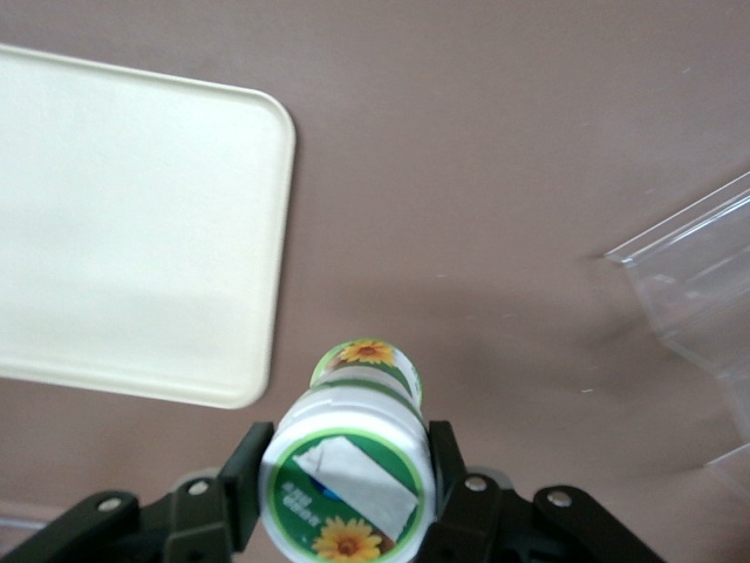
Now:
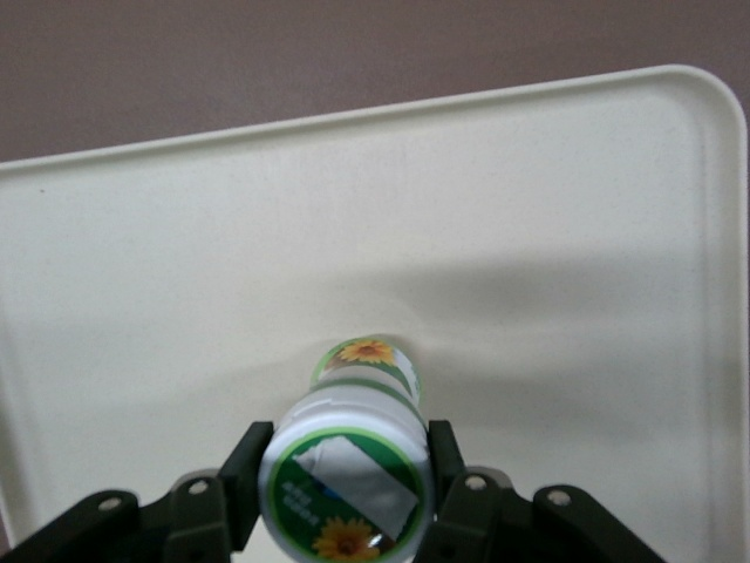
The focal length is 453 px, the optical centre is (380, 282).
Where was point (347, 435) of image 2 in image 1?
moved
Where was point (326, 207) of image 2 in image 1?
[58, 109]
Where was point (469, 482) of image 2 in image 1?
on the gripper
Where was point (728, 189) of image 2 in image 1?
[287, 168]
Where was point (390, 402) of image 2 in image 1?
moved
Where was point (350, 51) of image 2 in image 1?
[88, 21]
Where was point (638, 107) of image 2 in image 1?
[246, 107]
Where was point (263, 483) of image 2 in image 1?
on the gripper
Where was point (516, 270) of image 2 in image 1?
[164, 180]
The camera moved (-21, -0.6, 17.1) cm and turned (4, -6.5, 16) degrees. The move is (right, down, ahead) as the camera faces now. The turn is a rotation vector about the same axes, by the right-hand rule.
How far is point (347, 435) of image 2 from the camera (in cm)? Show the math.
Match in image 1: it moved, so can't triangulate
Depth by eye ≈ 11.6 cm
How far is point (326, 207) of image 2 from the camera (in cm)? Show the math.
Match in image 1: (58, 109)
Lens distortion: small
Corrected for the turn = (58, 109) rotated by (-4, 6.5, -16) degrees = (107, 234)
Shift in x = 107 - 326 = -219 px
Pixels from centre = 107 - 380 = -273 px
Depth = (focal length · move right - pixels from centre · move ahead) / shift = (453 · (-21) - (-273) · 17.1) / (-219) = (-9513 - (-4668.3)) / (-219) = -4844.7 / (-219) = 22.1 cm
